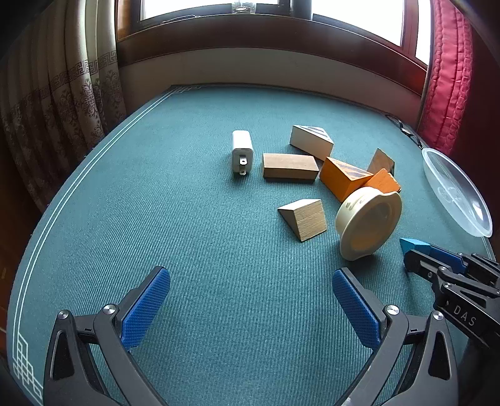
Q1. Determine the physical width of the white charger plug.
1: 1.1 cm
2: 2.1 cm
A1. 2

Q2. How far away from the viewer does the brown wooden block near 278,165 sit?
1: 52.4 cm
2: 32.1 cm
3: 12.0 cm
4: 19.6 cm
A2. 4

